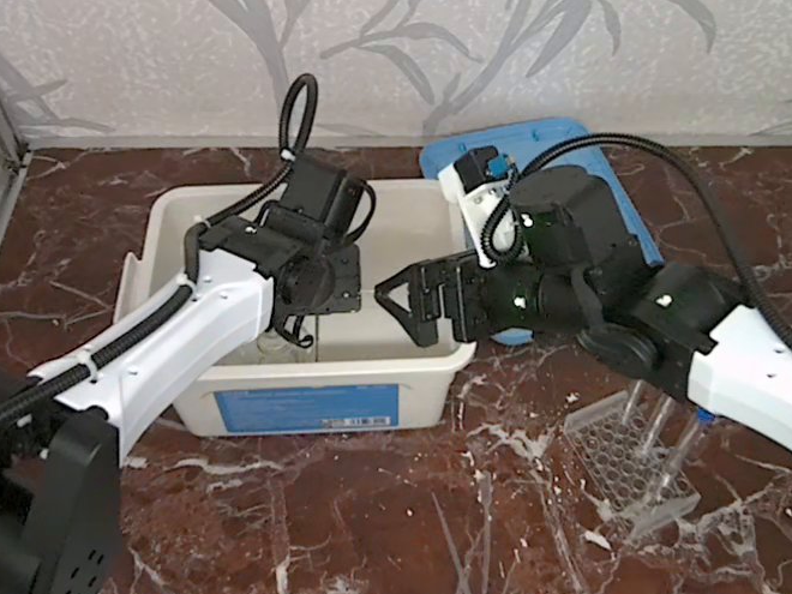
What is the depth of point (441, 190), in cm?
72.2
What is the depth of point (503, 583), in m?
0.860
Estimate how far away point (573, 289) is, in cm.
59.8
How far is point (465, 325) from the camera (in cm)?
68.0
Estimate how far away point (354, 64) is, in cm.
118.2
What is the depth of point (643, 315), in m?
0.561
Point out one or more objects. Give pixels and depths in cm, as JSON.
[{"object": "clear test tube rack", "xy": [625, 451], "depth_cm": 92.3}]
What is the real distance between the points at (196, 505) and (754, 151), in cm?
87.7
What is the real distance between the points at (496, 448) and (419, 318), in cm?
32.4
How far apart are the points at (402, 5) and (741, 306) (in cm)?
68.1
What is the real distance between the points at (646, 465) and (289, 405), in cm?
37.8
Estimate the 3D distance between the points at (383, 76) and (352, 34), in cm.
8.1
